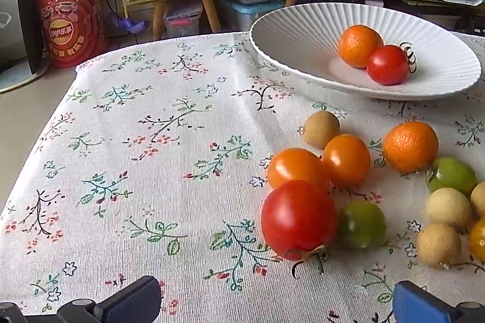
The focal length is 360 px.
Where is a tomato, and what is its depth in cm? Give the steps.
Position in the image: (297, 215)
Edge pixels: (264, 237), (331, 199)
Apparent size = √((331 - 264)² + (237 - 199)²) = 77 px
True size ≈ 3.7 cm
Distance from the camera = focal length · true size / apparent size = 360 · 3.7 / 77 = 17.3 cm
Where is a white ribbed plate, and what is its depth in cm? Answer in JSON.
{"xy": [297, 37], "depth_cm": 32.2}
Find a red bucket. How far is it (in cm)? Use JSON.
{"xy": [72, 17], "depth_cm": 97.1}
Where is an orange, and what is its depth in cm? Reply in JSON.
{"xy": [410, 147], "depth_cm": 20.9}
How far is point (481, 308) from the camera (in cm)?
8.8
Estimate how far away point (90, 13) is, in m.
1.01
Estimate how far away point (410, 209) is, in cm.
20.7
